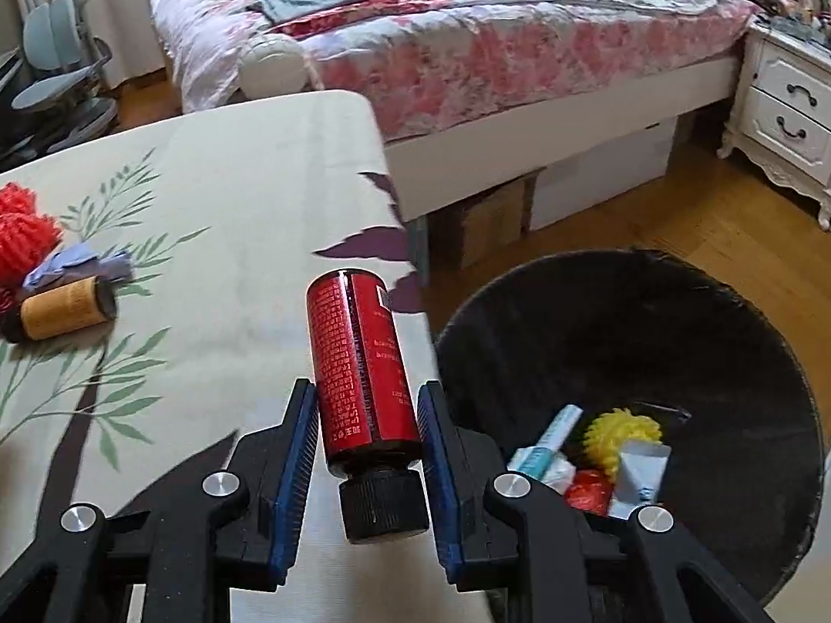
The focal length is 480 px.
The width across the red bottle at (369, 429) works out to 0.022 m.
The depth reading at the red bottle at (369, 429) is 0.102 m.
